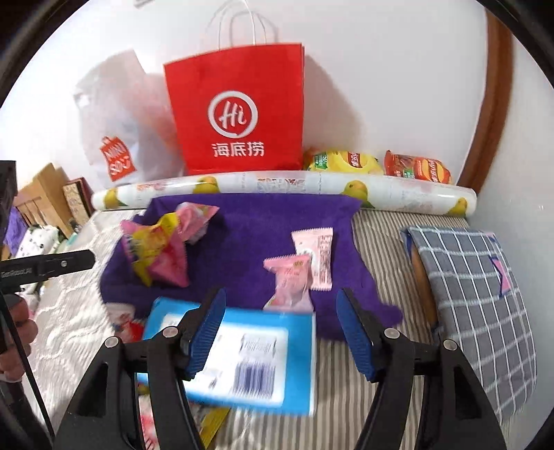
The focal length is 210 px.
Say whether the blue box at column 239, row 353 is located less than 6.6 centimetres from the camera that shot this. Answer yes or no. No.
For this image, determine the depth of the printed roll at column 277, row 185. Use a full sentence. In this image, the depth of the printed roll at column 277, row 185 is roughly 33.0 centimetres.
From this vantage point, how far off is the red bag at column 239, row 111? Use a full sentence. Relative to the camera, the red bag at column 239, row 111 sits at a depth of 29.1 centimetres.
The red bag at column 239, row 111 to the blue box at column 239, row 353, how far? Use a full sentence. distance from the red bag at column 239, row 111 to the blue box at column 239, row 353 is roughly 32.3 centimetres
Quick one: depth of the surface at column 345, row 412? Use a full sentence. The camera sees the surface at column 345, row 412 at a depth of 14.7 centimetres.
